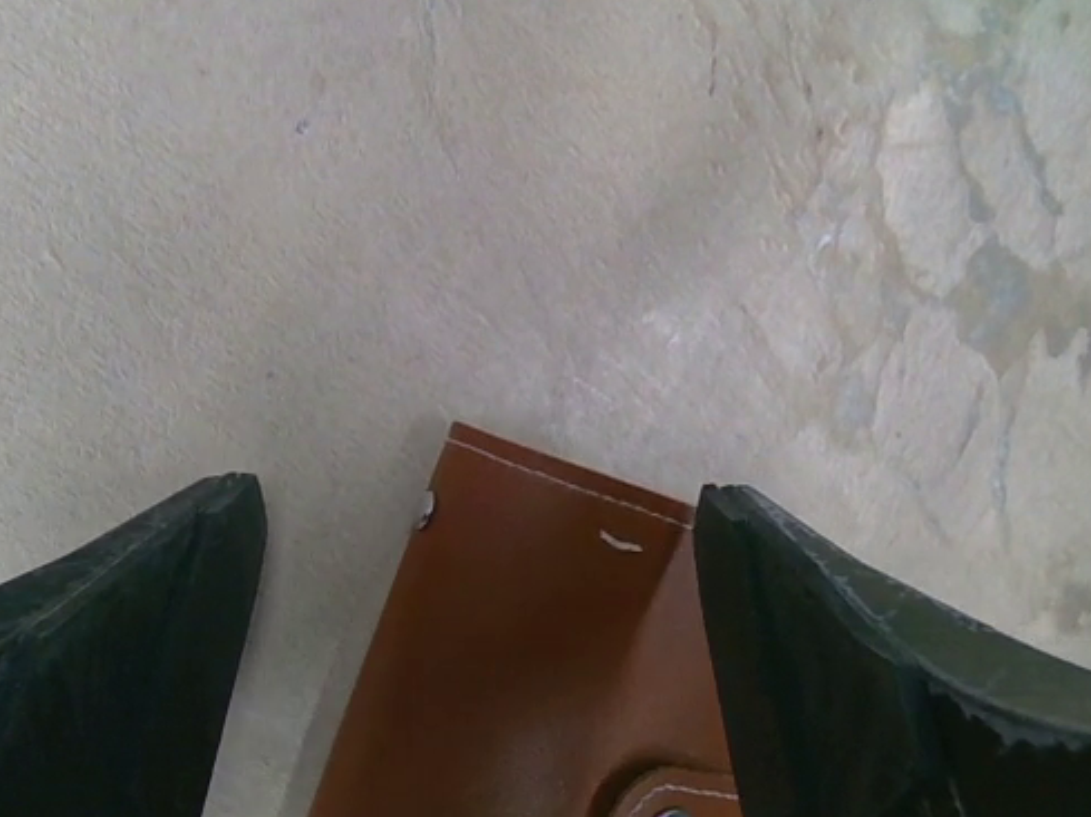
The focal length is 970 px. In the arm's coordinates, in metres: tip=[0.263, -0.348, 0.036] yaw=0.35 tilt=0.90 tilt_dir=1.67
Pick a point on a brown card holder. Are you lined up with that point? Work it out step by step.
Brown card holder: pixel (529, 760)
Spot straight below the gripper: (468, 495)
Gap right in the image: about 0.010 m
Gap up in the image: about -0.042 m
Image right, in the arm's axes = (cos(yaw), sin(yaw)) = (cos(0.35), sin(0.35)) = (0.939, 0.343)
Image up, in the arm's axes = (-sin(yaw), cos(yaw)) = (-0.343, 0.939)
Move = gap right * image right + gap up * image up = 0.010 * (0.939, 0.343) + (-0.042) * (-0.343, 0.939) = (0.024, -0.036) m
New position = tip + move = (0.263, -0.348) + (0.024, -0.036) = (0.287, -0.384) m
Distance to move = sqrt(0.024^2 + (-0.036)^2) = 0.043 m
Lined up (within 0.02 m)? 0.043 >= 0.02, so no
